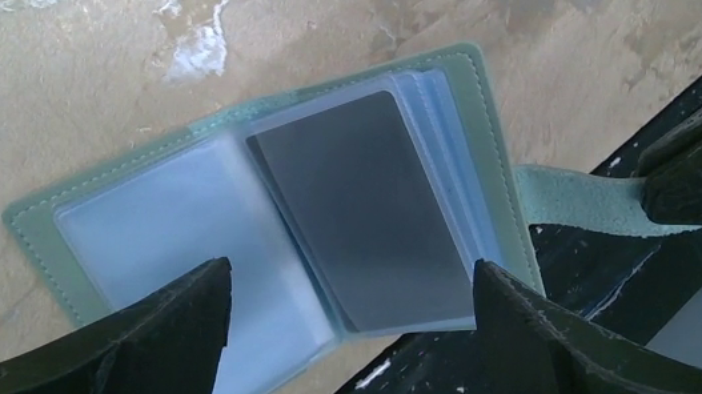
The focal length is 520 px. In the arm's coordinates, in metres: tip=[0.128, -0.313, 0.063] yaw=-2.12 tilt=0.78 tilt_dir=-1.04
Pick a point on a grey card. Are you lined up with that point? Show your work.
Grey card: pixel (341, 168)
Spot straight below the gripper: (311, 240)
Gap right in the image ≈ 0.006 m
Gap up in the image ≈ 0.027 m
Image right, in the arm's axes = (cos(yaw), sin(yaw)) = (cos(-2.12), sin(-2.12)) = (-0.522, -0.853)
Image up, in the arm's axes = (-sin(yaw), cos(yaw)) = (0.853, -0.522)
Move = gap right × image right + gap up × image up = 0.006 × (-0.522, -0.853) + 0.027 × (0.853, -0.522) = (0.020, -0.019) m
Goal = tip + move = (0.128, -0.313) + (0.020, -0.019) = (0.148, -0.332) m
Distance to move = √(0.020² + (-0.019)²) = 0.028 m
Lined up (within 0.02 m)? 0.028 ≥ 0.02, so no
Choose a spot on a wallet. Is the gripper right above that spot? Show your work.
Wallet: pixel (353, 195)
Spot straight below the gripper: (311, 240)
Gap right in the image ≈ 0.010 m
Gap up in the image ≈ 0.018 m
Image right, in the arm's axes = (cos(yaw), sin(yaw)) = (cos(-2.12), sin(-2.12)) = (-0.522, -0.853)
Image up, in the arm's axes = (-sin(yaw), cos(yaw)) = (0.853, -0.522)
Move = gap right × image right + gap up × image up = 0.010 × (-0.522, -0.853) + 0.018 × (0.853, -0.522) = (0.010, -0.018) m
Goal = tip + move = (0.128, -0.313) + (0.010, -0.018) = (0.138, -0.331) m
Distance to move = √(0.010² + (-0.018)²) = 0.021 m
Lined up (within 0.02 m)? 0.021 ≥ 0.02, so no
